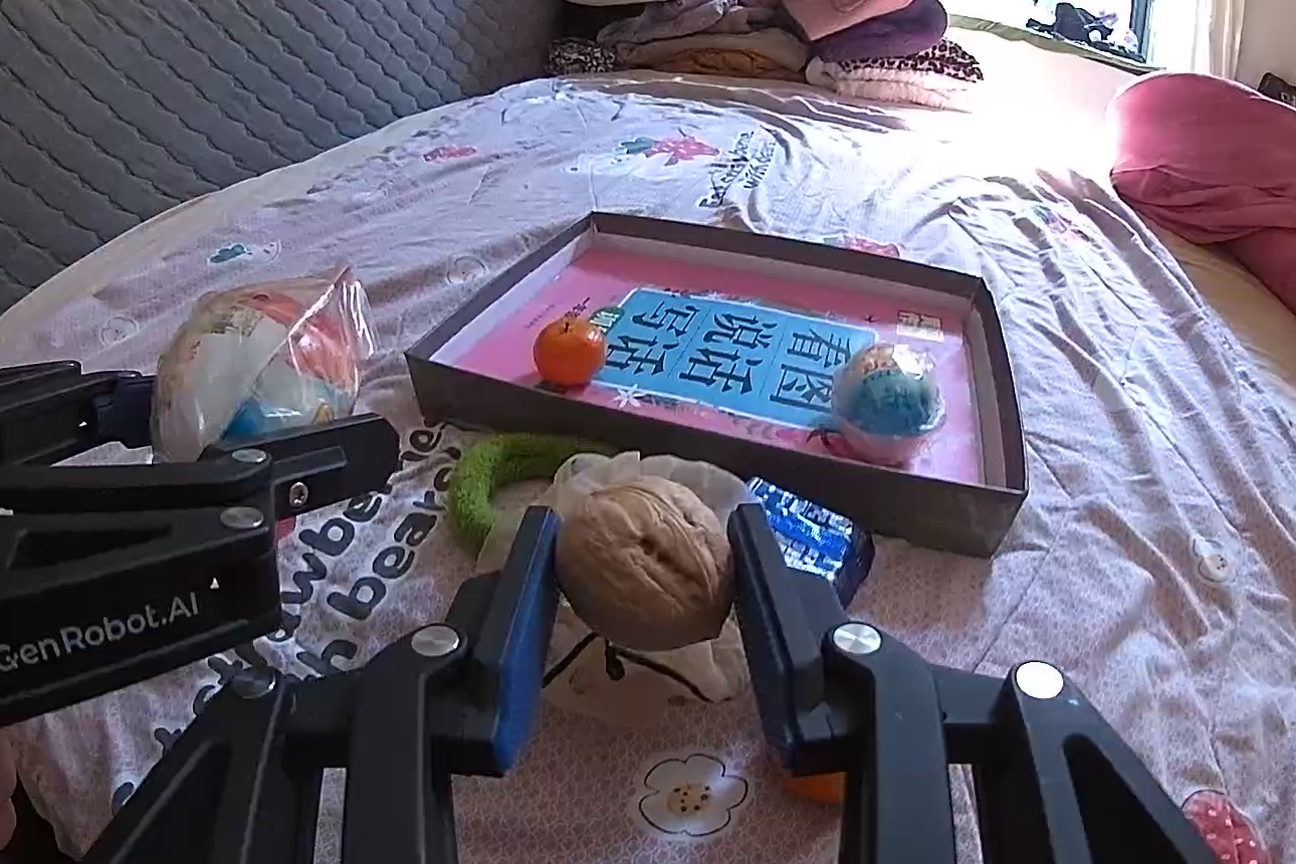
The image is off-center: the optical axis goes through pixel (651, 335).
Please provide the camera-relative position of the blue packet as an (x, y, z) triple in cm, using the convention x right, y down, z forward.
[6.1, 6.3, 20.8]

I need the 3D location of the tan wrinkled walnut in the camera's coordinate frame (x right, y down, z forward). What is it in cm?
[0.0, 3.2, 9.9]

